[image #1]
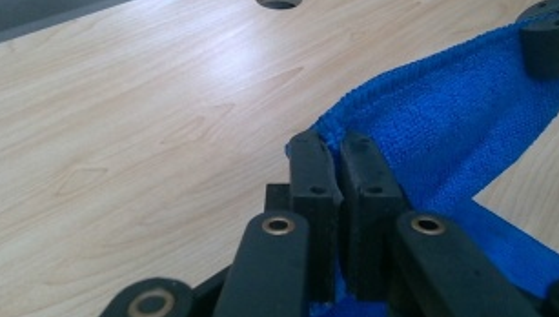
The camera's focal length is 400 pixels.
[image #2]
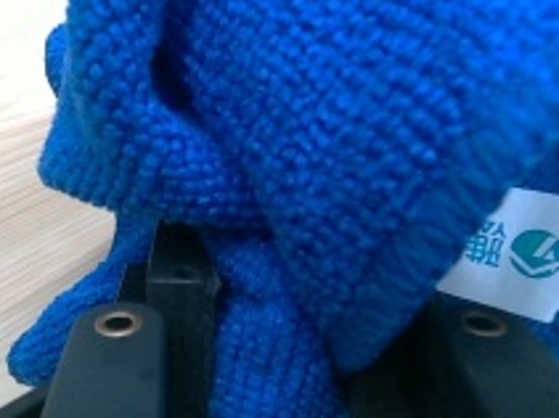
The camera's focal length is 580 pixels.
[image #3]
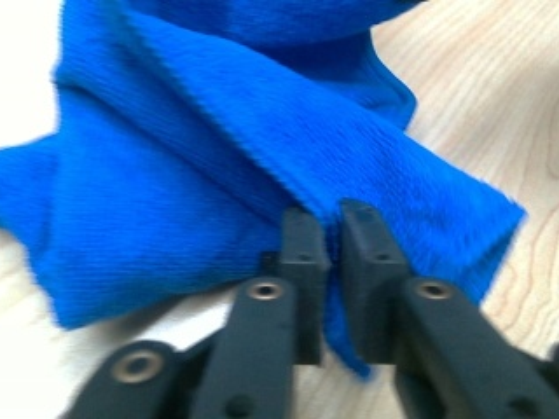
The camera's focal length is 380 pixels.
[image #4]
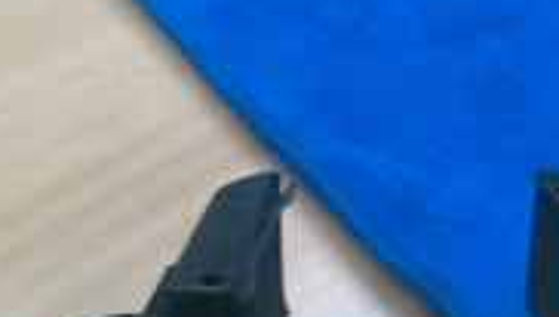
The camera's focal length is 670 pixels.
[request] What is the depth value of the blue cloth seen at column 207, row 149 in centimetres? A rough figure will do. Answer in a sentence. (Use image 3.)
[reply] The blue cloth seen at column 207, row 149 sits 10 cm from the camera.
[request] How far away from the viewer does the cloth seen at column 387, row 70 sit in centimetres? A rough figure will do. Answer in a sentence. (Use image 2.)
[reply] The cloth seen at column 387, row 70 has a depth from the camera of 6 cm.
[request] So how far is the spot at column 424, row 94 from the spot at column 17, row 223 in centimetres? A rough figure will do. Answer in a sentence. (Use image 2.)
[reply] Between the spot at column 424, row 94 and the spot at column 17, row 223, the distance is 16 cm.
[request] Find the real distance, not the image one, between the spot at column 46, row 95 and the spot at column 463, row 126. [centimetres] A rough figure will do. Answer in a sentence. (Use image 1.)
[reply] The segment joining the spot at column 46, row 95 and the spot at column 463, row 126 has a length of 29 cm.
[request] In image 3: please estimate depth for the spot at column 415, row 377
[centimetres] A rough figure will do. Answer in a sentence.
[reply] The range from the camera to the spot at column 415, row 377 is 7 cm.
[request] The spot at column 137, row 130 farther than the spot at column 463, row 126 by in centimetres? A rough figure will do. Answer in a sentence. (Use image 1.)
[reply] Seen from the camera, the spot at column 137, row 130 lies further off than the spot at column 463, row 126 by about 15 cm.
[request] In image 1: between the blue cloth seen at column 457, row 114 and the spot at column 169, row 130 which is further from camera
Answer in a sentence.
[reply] Checking the blue cloth seen at column 457, row 114 against the spot at column 169, row 130, the farther from the camera turns out to be the spot at column 169, row 130.
